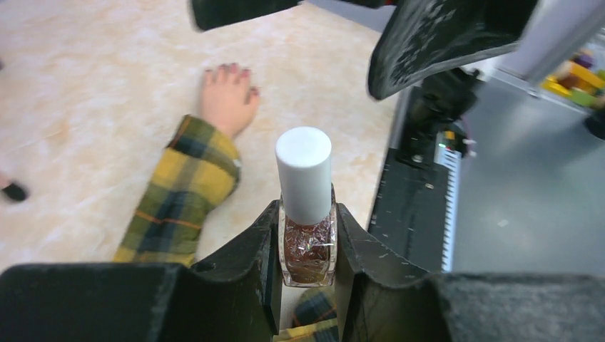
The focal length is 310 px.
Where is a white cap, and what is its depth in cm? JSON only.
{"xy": [302, 172], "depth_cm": 8.1}
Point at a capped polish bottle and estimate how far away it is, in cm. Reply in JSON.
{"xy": [307, 252], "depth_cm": 10.6}
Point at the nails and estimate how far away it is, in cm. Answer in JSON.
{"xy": [234, 68], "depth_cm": 52.0}
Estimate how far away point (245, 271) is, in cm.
6.7
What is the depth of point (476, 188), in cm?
53.4
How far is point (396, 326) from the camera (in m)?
0.046
